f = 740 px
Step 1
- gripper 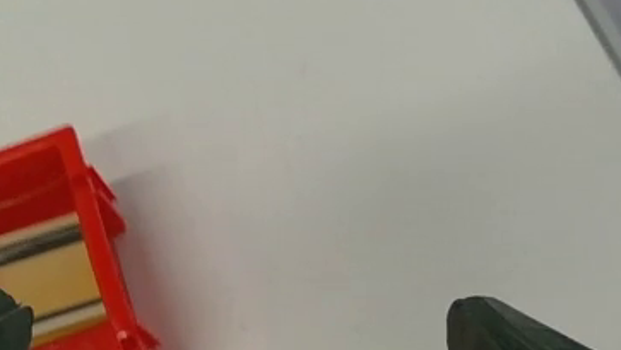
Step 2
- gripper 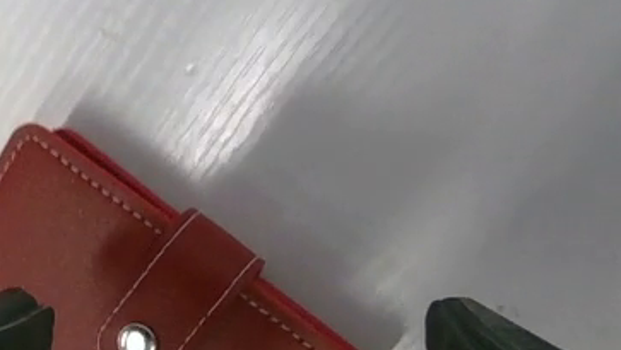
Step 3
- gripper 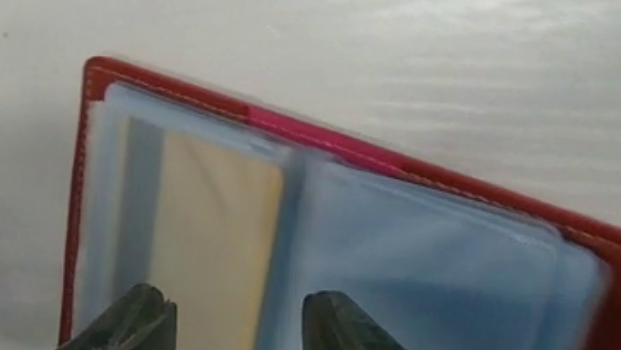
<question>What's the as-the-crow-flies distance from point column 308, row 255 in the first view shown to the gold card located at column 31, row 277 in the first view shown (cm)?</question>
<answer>It's about 16.0 cm.</answer>
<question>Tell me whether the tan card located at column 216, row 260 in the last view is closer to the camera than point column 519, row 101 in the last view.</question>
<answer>no</answer>
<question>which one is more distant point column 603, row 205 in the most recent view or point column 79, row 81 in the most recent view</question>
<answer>Point column 79, row 81 in the most recent view sits farther back.</answer>
